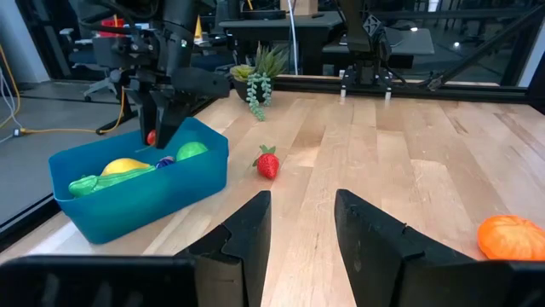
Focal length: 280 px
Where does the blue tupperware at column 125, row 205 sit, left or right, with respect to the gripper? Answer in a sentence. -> For alignment with the blue tupperware at column 125, row 205, the direction of travel is left.
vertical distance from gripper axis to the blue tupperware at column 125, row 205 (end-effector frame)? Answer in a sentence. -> In the gripper's frame, the blue tupperware at column 125, row 205 sits relative to its pointing line, up or down, at 9.0 cm down.
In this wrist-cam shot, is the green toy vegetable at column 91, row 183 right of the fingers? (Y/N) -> N.
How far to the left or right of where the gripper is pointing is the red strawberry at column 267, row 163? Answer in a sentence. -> The lateral move that lines the hand up with the red strawberry at column 267, row 163 is 2.1 cm left.
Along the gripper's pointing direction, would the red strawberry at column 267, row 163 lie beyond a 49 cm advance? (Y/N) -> N.
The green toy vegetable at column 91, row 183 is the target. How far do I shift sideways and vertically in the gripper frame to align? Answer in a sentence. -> The in-plane displacement from the gripper axis to the green toy vegetable at column 91, row 183 amounts to 20.7 cm left and 7.2 cm down.
